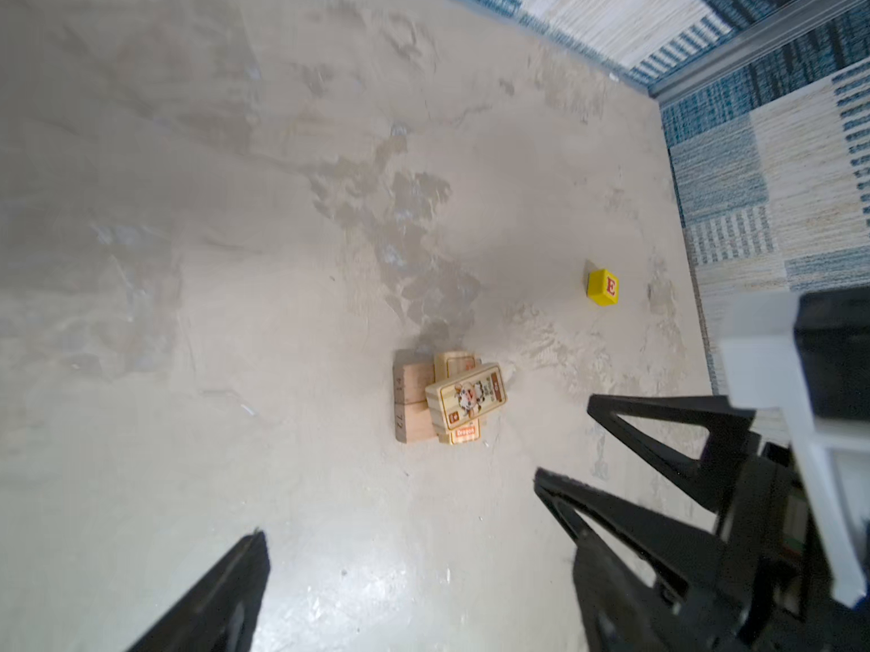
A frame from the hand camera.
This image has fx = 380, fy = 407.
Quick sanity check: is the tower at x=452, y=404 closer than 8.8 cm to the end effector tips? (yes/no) no
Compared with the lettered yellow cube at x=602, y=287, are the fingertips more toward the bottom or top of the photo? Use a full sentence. The fingertips are nearer the bottom of the photo than the lettered yellow cube at x=602, y=287.
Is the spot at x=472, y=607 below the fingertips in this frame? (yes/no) Yes.
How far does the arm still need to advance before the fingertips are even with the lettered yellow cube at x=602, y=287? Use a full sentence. Only counting the approach direction, the lettered yellow cube at x=602, y=287 is forward of the fingertip plane by 31.5 cm.
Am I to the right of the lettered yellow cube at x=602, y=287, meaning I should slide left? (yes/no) no
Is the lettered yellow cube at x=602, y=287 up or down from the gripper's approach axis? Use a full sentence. For pointing at the lettered yellow cube at x=602, y=287, the required vertical shift in the gripper's frame is down.
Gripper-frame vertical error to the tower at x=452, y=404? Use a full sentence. The TCP, moving up or down in gripper coordinates to center on the tower at x=452, y=404, needs to go 8.3 cm down.
